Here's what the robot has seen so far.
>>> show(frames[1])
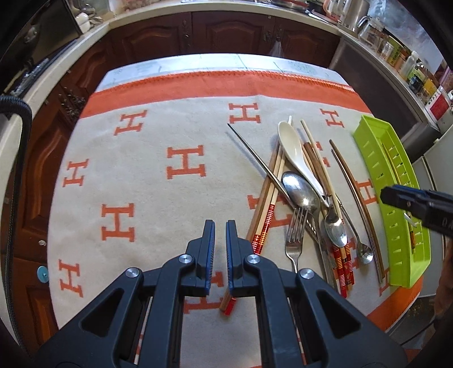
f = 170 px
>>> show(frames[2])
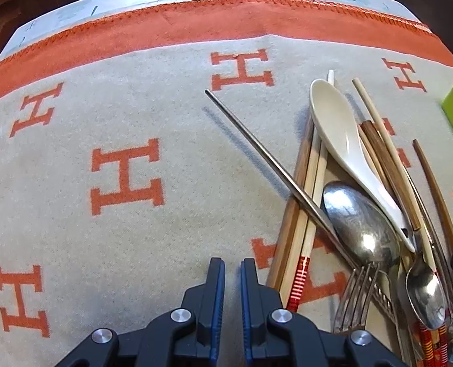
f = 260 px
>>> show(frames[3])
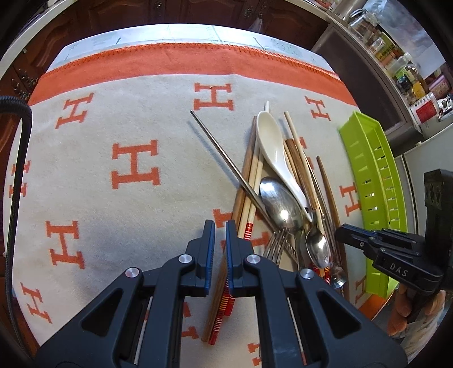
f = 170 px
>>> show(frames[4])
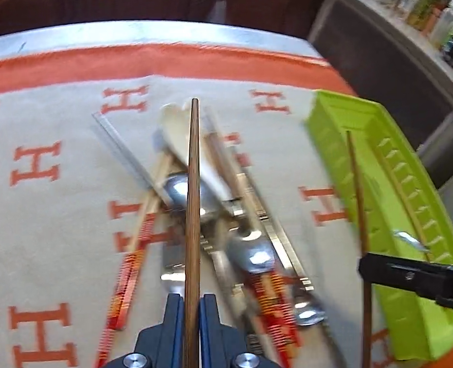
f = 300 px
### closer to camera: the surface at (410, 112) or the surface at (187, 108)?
surface at (187, 108)

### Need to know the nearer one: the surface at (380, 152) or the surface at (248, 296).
surface at (248, 296)

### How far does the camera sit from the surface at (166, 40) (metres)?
0.408

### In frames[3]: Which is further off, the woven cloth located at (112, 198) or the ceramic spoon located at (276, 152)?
ceramic spoon

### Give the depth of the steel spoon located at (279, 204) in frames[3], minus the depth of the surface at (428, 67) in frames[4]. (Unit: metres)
-0.401

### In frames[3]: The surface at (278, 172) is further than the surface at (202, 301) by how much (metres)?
0.044

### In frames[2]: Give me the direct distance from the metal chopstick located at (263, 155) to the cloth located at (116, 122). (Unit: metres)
0.102

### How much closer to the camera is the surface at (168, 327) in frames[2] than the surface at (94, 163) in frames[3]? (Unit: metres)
0.064

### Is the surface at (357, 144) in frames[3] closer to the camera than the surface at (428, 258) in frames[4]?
Yes.

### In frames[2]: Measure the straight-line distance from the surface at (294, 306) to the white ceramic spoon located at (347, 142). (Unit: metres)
0.104

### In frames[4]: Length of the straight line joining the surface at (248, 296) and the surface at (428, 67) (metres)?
0.695

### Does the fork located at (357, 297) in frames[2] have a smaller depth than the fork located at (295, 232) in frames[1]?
Yes.

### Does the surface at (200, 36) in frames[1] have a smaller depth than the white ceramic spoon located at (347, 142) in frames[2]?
No.

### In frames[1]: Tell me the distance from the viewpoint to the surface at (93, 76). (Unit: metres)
0.413

